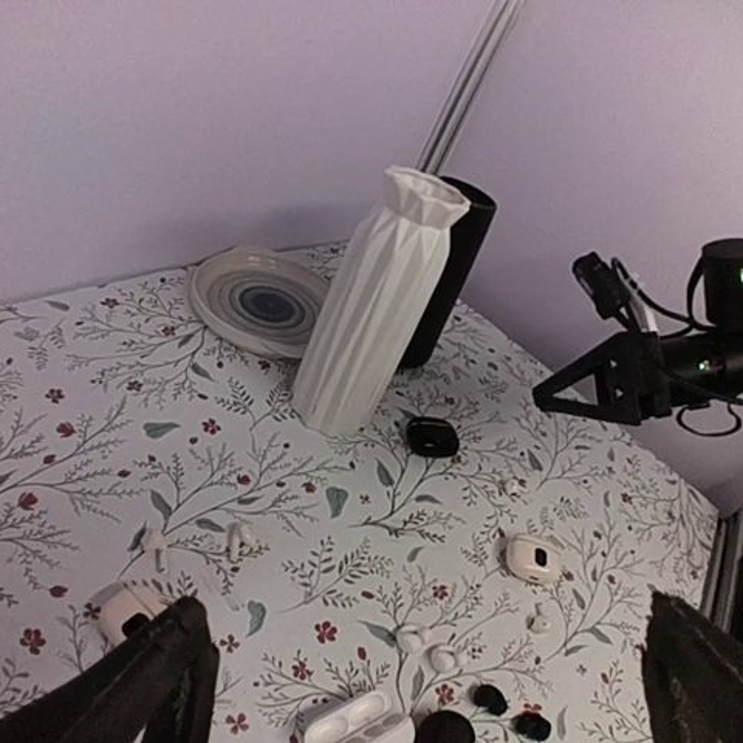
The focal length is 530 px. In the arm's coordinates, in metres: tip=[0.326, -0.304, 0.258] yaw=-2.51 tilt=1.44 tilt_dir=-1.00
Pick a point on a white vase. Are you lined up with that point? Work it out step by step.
White vase: at (395, 256)
Going straight down, the gripper lands: below the image
Gap right in the image ≈ -0.002 m
Gap up in the image ≈ 0.311 m
Image right, in the arm's axes = (cos(yaw), sin(yaw)) = (cos(-2.51), sin(-2.51)) = (-0.807, -0.590)
Image up, in the arm's axes = (-sin(yaw), cos(yaw)) = (0.590, -0.807)
Move = gap right × image right + gap up × image up = -0.002 × (-0.807, -0.590) + 0.311 × (0.590, -0.807) = (0.185, -0.250) m
Goal = tip + move = (0.326, -0.304) + (0.185, -0.250) = (0.511, -0.554) m
Distance to move = √(0.185² + (-0.250)²) = 0.311 m
Lined up (within 0.02 m)? 0.311 ≥ 0.02, so no
